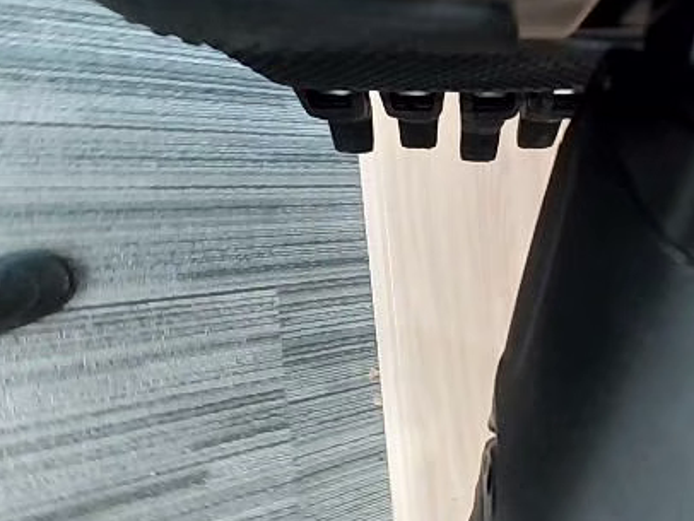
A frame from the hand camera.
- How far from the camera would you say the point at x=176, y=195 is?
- 61.7 cm
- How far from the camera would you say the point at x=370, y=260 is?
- 68.5 cm
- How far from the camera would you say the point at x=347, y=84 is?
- 8.3 cm
